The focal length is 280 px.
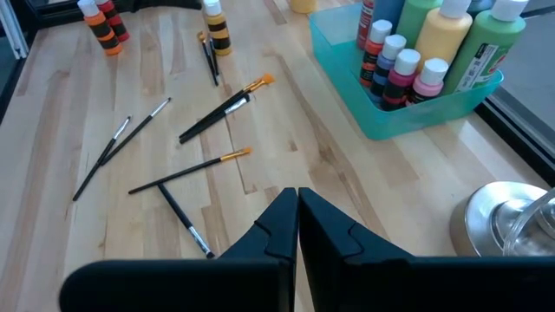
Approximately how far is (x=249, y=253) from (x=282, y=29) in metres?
0.581

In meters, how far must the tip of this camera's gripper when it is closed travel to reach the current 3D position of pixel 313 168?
0.268

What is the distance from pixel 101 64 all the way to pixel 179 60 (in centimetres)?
15.8

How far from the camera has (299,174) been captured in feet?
1.213

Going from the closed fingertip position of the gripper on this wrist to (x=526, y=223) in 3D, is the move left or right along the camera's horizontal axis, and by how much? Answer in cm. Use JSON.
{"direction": "right", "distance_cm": 22.6}

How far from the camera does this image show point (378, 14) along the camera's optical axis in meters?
0.419

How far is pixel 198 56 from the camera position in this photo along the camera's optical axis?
0.535 metres

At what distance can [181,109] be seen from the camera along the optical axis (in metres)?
0.455

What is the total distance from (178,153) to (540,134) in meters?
0.488

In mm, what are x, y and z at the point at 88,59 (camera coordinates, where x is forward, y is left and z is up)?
(555, 373, 191)

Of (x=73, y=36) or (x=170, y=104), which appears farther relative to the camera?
(x=73, y=36)

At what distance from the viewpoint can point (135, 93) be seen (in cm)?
48.7

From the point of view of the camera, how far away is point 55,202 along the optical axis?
369 millimetres

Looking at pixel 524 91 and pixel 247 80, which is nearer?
pixel 247 80

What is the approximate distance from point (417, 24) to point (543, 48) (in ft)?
7.051

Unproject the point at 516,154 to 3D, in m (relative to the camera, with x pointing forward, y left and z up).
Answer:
(0.369, -0.321, 0.000)

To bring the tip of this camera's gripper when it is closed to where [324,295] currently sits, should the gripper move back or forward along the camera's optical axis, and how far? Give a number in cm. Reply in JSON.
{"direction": "back", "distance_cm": 3.5}

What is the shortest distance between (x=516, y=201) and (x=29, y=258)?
1.792 feet

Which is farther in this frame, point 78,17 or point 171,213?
point 78,17

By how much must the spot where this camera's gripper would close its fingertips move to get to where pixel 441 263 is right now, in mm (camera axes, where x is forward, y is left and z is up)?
(-75, -10, 5)

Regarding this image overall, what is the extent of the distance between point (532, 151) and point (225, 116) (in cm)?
41.7

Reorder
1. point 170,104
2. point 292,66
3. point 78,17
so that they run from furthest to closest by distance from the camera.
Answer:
1. point 78,17
2. point 292,66
3. point 170,104

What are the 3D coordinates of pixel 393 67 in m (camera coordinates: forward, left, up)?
(0.375, -0.159, 0.118)

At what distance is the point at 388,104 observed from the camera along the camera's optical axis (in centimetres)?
39.7

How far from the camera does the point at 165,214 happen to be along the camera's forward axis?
13.73 inches

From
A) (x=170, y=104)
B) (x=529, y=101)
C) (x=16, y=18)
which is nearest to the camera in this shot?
(x=170, y=104)

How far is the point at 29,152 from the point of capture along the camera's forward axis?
16.63 inches
